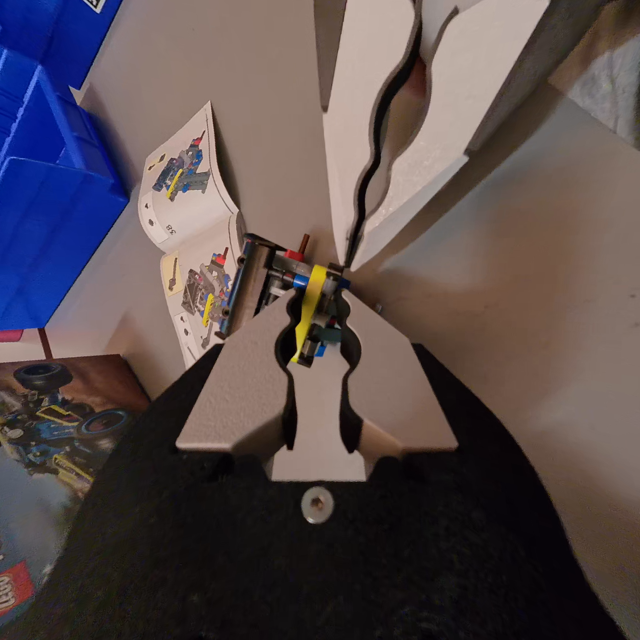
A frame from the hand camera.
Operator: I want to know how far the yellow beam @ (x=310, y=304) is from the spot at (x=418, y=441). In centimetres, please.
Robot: approximately 9.2 centimetres
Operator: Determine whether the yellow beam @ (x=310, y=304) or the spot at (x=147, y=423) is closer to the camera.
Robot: the spot at (x=147, y=423)
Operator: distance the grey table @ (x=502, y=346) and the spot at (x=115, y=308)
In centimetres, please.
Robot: approximately 39.9 centimetres
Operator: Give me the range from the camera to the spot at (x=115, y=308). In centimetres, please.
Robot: approximately 33.1 centimetres
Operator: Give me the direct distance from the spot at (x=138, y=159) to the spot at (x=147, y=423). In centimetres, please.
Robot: approximately 37.8 centimetres
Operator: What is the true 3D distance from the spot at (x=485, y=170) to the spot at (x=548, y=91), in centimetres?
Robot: approximately 4.9 centimetres
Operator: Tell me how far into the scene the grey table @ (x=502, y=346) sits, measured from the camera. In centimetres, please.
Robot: approximately 15.9 centimetres
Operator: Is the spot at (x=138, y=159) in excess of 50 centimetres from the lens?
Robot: no
